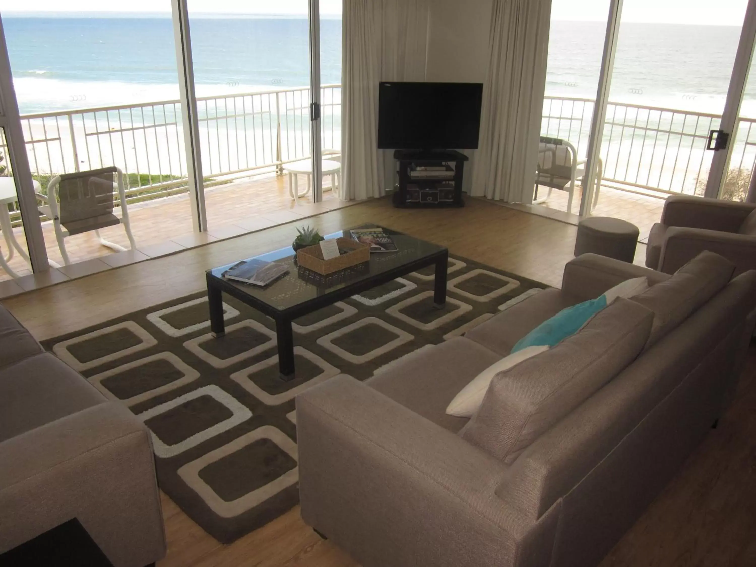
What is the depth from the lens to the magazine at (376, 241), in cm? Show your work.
Edges: (349, 231), (397, 249)
Real span parallel to the image plane ≈ 32.7 cm
Span in the image = sqrt((397 - 349)^2 + (249 - 231)^2) = 51 px
Focal length ≈ 590 px
Distance from the camera = focal length * real span / span in the image = 590 * 32.7 / 51 = 378.3 cm
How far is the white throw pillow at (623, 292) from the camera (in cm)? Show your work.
Edges: (605, 297), (648, 281)
Real span parallel to the image plane ≈ 18.2 cm
Span in the image = sqrt((648 - 605)^2 + (297 - 281)^2) = 46 px
Distance from the camera = focal length * real span / span in the image = 590 * 18.2 / 46 = 233.4 cm
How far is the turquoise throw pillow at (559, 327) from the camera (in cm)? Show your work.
Edges: (513, 352), (604, 294)
Real span parallel to the image plane ≈ 39.8 cm
Span in the image = sqrt((604 - 513)^2 + (352 - 294)^2) = 108 px
Distance from the camera = focal length * real span / span in the image = 590 * 39.8 / 108 = 217.4 cm
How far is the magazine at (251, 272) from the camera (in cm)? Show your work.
Edges: (222, 275), (288, 268)
Real span parallel to the image plane ≈ 37.6 cm
Span in the image = sqrt((288 - 222)^2 + (275 - 268)^2) = 66 px
Distance from the camera = focal length * real span / span in the image = 590 * 37.6 / 66 = 336.1 cm
